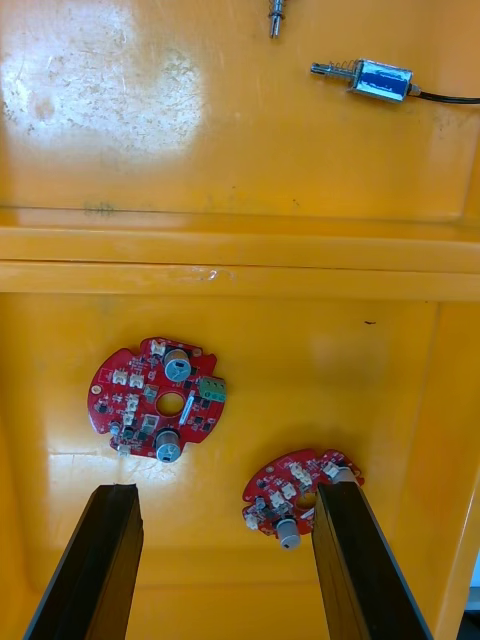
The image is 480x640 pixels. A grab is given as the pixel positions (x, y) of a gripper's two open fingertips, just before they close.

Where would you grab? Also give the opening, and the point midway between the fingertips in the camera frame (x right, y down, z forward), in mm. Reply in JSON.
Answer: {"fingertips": [[346, 116], [365, 43]], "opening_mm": 38, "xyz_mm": [71, -129, 220]}

